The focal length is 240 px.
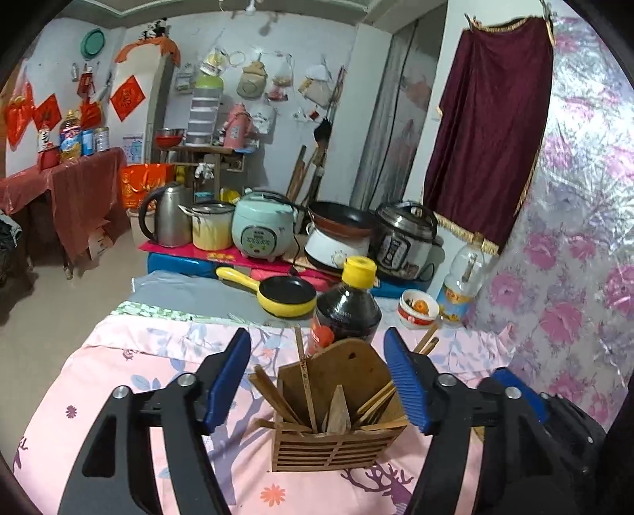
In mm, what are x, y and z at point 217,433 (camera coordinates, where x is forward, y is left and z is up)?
(262, 140, -227)

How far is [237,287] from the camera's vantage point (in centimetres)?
65.9

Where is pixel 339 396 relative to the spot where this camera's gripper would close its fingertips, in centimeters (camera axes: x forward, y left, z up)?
(10.9, -2.3, -10.3)

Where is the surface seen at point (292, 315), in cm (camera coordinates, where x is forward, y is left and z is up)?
(56.1, 6.1, -10.6)

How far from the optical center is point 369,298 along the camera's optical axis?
0.842 ft

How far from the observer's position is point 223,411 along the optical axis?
0.080m

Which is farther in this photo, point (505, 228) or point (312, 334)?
point (505, 228)

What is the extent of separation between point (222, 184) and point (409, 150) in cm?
169.7

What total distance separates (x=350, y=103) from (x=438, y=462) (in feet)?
7.201

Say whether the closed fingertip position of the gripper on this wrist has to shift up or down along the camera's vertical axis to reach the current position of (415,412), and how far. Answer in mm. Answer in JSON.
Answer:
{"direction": "down", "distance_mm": 22}

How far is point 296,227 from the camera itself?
0.940m

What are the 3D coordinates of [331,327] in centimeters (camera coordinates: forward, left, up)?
(24.5, -1.4, -5.9)

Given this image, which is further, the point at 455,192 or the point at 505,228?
the point at 455,192

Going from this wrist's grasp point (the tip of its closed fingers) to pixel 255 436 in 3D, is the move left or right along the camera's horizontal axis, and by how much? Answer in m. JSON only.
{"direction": "left", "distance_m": 0.090}

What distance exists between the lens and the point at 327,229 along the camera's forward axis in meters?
0.763

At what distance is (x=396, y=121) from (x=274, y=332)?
6.964ft

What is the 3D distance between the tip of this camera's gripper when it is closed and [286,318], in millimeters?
446

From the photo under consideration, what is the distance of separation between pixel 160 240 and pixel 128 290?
0.683 metres

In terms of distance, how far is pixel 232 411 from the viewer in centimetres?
30.7

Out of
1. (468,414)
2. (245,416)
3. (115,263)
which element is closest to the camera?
(468,414)

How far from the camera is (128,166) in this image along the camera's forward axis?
1299mm

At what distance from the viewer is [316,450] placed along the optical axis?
219 mm

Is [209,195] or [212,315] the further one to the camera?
[209,195]

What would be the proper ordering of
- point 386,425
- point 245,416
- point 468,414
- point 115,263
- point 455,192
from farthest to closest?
point 115,263 → point 455,192 → point 245,416 → point 386,425 → point 468,414

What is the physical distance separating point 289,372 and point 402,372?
0.545ft

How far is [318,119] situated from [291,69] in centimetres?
55.5

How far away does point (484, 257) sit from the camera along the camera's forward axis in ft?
1.968
